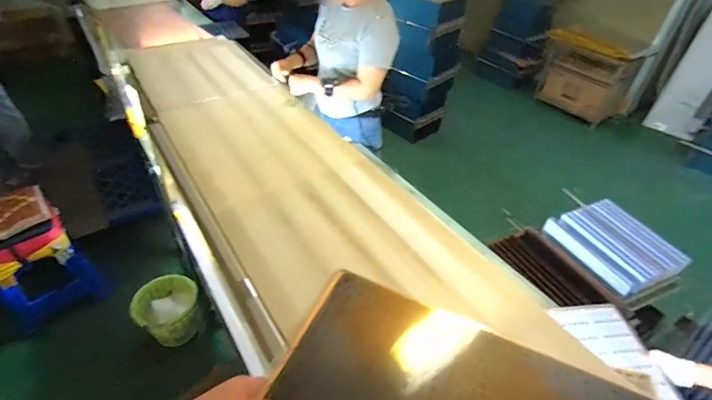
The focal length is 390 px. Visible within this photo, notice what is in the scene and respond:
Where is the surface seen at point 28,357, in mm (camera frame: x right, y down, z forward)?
(-1319, 634, 1554)

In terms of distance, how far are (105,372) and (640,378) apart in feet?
6.325

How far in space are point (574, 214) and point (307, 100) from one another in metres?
1.192

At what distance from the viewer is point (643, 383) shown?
61.6 centimetres

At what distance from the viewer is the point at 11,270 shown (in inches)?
54.45

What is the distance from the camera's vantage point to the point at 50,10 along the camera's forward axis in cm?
188.6

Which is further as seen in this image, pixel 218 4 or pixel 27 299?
pixel 218 4

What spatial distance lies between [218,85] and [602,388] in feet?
3.594

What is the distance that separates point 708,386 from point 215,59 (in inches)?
58.52

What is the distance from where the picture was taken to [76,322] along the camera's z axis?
163.3 centimetres

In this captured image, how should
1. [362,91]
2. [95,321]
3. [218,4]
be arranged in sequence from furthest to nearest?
[218,4], [95,321], [362,91]

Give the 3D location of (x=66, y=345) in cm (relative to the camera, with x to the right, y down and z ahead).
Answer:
(-121.7, 61.1, 162.5)

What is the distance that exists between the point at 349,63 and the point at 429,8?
1.107m

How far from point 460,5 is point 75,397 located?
108.17 inches

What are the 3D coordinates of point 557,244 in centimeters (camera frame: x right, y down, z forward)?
(80.8, 17.8, 158.2)

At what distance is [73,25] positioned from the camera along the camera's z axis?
2.086m

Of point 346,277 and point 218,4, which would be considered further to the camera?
point 218,4

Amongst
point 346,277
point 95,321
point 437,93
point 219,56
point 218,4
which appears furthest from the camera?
point 437,93

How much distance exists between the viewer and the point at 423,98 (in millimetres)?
2595

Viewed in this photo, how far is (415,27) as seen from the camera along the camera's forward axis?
2296mm

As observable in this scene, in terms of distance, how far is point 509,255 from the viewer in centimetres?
152.2

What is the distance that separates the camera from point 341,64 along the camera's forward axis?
1449 millimetres

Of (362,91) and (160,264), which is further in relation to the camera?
(160,264)
